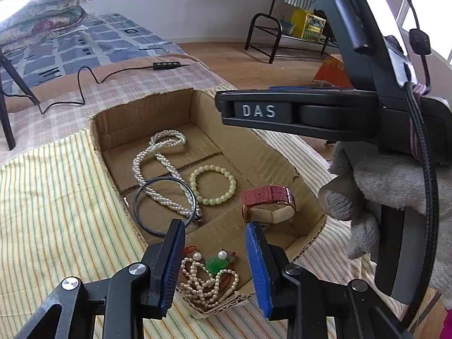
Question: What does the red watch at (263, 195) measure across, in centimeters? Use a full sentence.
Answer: The red watch at (263, 195) measures 5.3cm across.

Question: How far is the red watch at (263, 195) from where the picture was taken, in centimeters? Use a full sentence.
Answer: The red watch at (263, 195) sits 21.3cm from the camera.

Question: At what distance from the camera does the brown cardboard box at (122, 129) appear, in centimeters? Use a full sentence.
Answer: Along the camera's viewing axis, the brown cardboard box at (122, 129) is 28.8cm out.

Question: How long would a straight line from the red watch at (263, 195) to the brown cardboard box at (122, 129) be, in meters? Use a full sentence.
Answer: The real-world distance between the red watch at (263, 195) and the brown cardboard box at (122, 129) is approximately 0.204m.

